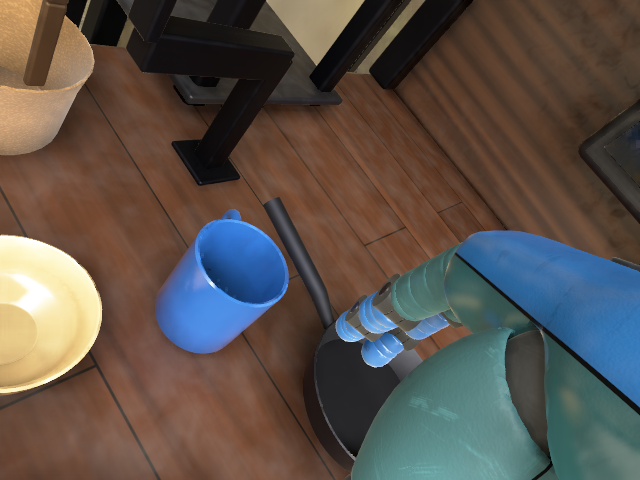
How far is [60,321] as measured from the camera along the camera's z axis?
365 mm

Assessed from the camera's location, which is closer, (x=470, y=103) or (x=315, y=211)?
(x=315, y=211)

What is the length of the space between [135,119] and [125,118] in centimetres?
1.2

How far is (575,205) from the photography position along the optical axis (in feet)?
3.22

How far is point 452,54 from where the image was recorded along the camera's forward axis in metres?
1.06

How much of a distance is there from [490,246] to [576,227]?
1.01 meters

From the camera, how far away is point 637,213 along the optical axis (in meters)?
0.78

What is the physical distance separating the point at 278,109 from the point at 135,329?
0.49 metres

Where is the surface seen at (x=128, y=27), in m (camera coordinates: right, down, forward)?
(-0.532, -0.590, 1.286)

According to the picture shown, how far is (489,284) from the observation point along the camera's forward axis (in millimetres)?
103

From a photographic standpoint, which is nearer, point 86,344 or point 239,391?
point 86,344

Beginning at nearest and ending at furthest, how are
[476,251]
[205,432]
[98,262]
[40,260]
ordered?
[476,251] → [40,260] → [205,432] → [98,262]

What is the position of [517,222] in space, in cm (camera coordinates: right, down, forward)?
(45.2, -4.0, 105.9)

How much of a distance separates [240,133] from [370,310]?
1.381 ft

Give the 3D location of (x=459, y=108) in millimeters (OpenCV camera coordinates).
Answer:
(325, -307, 1079)

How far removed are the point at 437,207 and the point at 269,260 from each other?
577 mm

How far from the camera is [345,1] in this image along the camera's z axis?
177.0 centimetres

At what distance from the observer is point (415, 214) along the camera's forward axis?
2.818ft

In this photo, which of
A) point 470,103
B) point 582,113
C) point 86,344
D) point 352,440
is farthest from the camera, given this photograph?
point 470,103

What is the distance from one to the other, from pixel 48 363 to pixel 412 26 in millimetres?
1002

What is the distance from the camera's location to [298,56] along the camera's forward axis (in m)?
0.87

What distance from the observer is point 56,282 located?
37.0 cm

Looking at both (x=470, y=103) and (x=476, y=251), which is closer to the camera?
(x=476, y=251)
